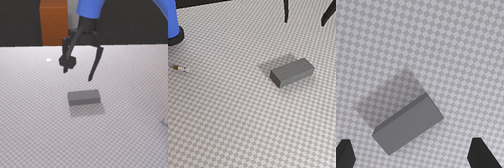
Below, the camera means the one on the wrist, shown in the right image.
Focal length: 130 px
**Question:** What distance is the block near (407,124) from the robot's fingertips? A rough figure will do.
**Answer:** Approximately 5 in.

